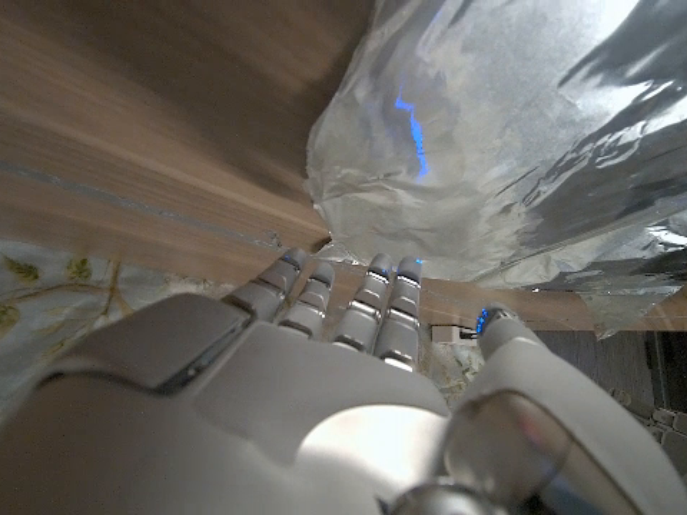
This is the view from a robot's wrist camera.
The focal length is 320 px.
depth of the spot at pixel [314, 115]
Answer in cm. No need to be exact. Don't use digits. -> fourteen centimetres
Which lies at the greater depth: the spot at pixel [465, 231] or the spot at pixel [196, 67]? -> the spot at pixel [465, 231]
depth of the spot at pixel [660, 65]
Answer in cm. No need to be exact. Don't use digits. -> ten centimetres
